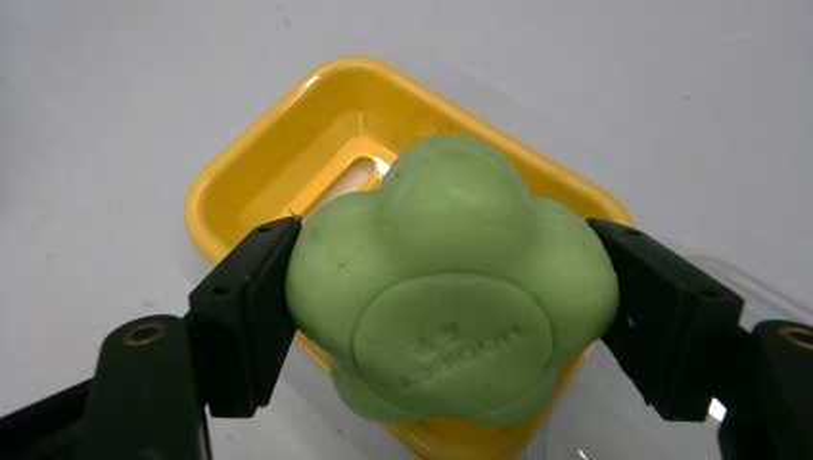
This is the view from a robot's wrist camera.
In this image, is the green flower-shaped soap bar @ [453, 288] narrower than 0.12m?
Yes.

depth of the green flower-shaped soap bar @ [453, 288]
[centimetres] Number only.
6.6

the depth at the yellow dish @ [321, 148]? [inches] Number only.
6.6

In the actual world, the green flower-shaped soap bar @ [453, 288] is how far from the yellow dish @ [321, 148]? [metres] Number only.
0.117

